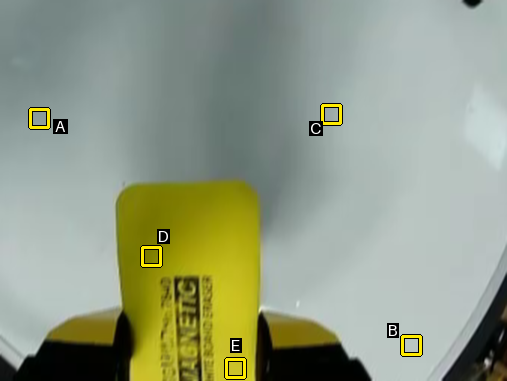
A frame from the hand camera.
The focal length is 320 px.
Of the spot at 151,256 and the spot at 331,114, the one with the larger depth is the spot at 331,114.
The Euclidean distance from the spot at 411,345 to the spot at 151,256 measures 19.8 centimeters.
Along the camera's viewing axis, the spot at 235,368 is 9.1 centimeters out.
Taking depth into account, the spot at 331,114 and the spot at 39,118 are 18.3 centimeters apart.
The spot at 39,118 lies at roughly 16.6 centimeters from the camera.
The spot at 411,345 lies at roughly 18.8 centimeters from the camera.
